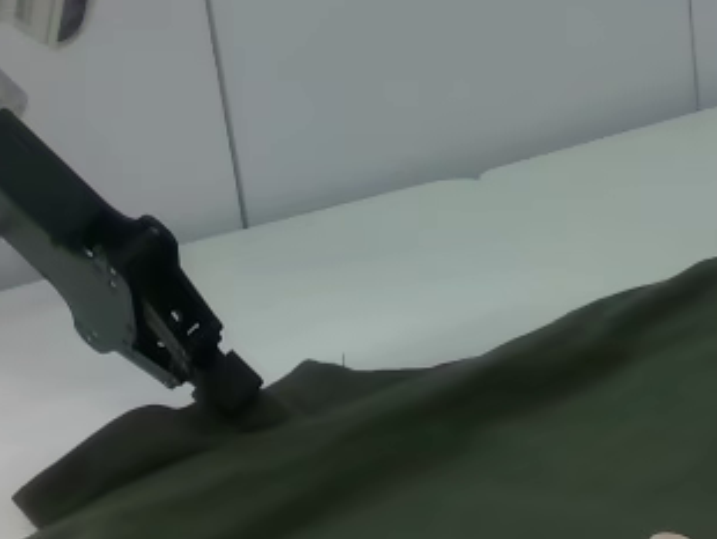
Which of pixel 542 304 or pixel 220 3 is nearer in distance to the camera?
pixel 542 304

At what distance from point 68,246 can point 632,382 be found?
0.231m

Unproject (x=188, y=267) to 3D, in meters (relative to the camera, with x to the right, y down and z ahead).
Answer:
(-0.103, -0.002, 0.863)

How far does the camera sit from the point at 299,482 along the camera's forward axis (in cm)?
51.9

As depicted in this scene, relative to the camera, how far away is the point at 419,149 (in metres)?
0.998

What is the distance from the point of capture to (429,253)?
2.669 ft

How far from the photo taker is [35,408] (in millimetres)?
662

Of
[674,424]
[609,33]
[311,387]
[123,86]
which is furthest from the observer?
[609,33]

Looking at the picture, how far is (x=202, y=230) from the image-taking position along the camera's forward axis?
940 millimetres

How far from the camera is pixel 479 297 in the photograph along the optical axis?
0.718 metres

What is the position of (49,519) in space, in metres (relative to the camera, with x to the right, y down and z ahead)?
(-0.114, 0.092, 0.534)

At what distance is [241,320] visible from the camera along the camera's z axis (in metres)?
0.745

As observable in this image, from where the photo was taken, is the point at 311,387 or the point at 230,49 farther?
the point at 230,49

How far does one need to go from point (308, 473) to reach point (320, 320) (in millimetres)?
202

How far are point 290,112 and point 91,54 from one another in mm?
140

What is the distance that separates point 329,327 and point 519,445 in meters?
0.200

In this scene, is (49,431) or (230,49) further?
(230,49)

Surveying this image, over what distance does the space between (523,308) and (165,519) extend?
0.833 ft

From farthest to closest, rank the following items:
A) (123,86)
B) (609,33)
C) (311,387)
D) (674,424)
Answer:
(609,33) > (123,86) > (311,387) > (674,424)

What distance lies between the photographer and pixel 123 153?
908 mm

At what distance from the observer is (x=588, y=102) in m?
1.051

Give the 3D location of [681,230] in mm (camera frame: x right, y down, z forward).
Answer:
(180, -22, 776)

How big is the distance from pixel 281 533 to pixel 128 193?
18.44 inches
